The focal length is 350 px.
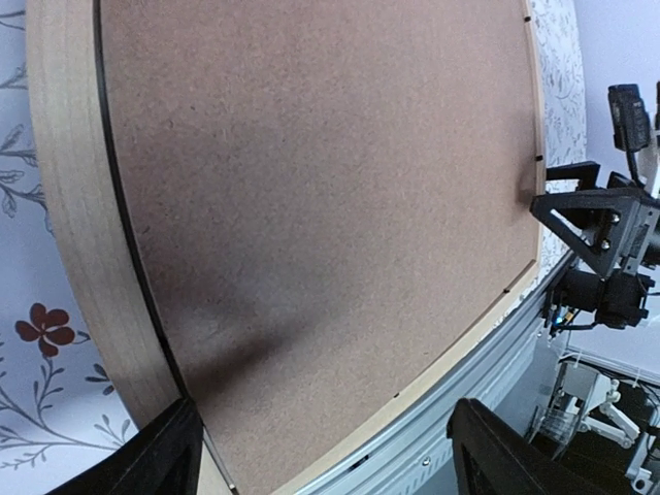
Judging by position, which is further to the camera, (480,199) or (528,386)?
(528,386)

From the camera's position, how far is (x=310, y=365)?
0.445 ft

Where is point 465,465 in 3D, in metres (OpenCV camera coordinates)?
(0.039, 0.063, 0.081)

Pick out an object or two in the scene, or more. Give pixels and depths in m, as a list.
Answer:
- board (330, 206): 0.129 m

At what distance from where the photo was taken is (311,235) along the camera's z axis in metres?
0.126

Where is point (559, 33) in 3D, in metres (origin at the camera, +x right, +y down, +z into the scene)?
(0.336, -0.302, 0.368)

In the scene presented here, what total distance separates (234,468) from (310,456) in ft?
0.138

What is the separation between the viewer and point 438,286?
0.187 meters

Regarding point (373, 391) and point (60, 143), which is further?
point (373, 391)

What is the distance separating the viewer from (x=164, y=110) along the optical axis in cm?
8.7

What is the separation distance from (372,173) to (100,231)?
102mm

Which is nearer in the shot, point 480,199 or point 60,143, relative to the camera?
point 60,143

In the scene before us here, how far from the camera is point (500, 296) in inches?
10.01

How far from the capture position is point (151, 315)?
0.302 ft

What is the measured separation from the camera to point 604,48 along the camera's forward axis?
450 mm

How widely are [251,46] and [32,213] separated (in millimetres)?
87

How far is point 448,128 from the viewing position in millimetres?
169

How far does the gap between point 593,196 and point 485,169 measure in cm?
8.8
